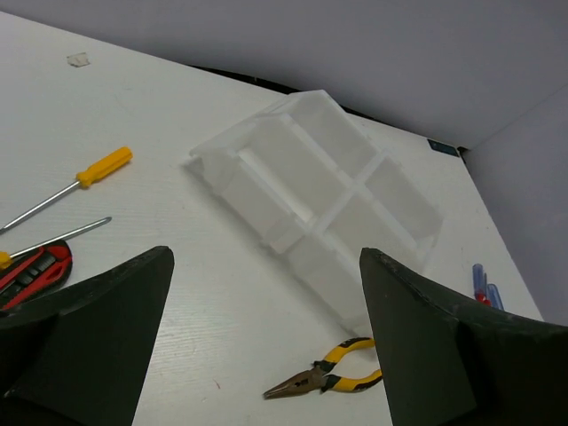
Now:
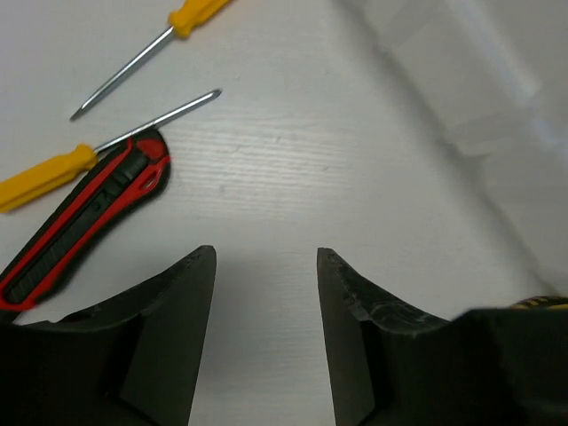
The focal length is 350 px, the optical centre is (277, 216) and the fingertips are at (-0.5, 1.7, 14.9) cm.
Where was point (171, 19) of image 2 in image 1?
[78, 177]
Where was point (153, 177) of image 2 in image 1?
[58, 270]
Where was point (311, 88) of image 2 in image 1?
[174, 216]
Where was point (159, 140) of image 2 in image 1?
[65, 246]
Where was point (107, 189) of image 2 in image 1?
[20, 280]
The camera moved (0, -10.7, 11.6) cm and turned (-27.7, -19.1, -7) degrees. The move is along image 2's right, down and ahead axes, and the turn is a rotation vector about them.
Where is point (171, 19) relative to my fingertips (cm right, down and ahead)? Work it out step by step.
In image 1: (78, 177)
Lens distortion: small
Without the rotation = (78, 177) rotated by (27.7, 19.1, 7) degrees = (207, -23)
Parallax in y = -23 − 19 = -42 px
Pixels from centre = -23 − 216 = -239 px
Depth = (focal length × move down − pixels from centre × move ahead) ÷ parallax = (350 × (-10.7) − (-239) × 11.6) ÷ (-42) = (-3745 − (-2772.4)) ÷ (-42) = -972.6 ÷ (-42) = 23.2 cm
Right of the camera ≈ -7.1 cm
Down from the camera ≈ -13.3 cm
From the fingertips = (right, down, depth) − fingertips = (-7.1, -13.3, 23.2) − (-0.5, 1.7, 14.9) = (-6.6, -15.0, 8.3) cm
Between the fingers? no
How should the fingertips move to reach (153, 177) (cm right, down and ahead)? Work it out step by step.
In image 1: (58, 270)
Lens distortion: small
Without the rotation = (58, 270) rotated by (27.7, 19.1, 7) degrees = (196, 80)
Parallax in y = 80 − 177 = -97 px
Pixels from centre = 80 − 216 = -136 px
Depth = (focal length × move down − pixels from centre × move ahead) ÷ parallax = (350 × (-10.7) − (-136) × 11.6) ÷ (-97) = (-3745 − (-1577.6)) ÷ (-97) = -2167.4 ÷ (-97) = 22.3 cm
Right of the camera = (x − centre x) × depth ÷ focal length = (153 − 277) × 22.3 ÷ 350 = -7.9 cm
Down from the camera = (y − centre y) × depth ÷ focal length = (177 − 216) × 22.3 ÷ 350 = -2.5 cm
From the fingertips = (right, down, depth) − fingertips = (-7.9, -2.5, 22.3) − (-0.5, 1.7, 14.9) = (-7.4, -4.2, 7.4) cm
Between the fingers? no
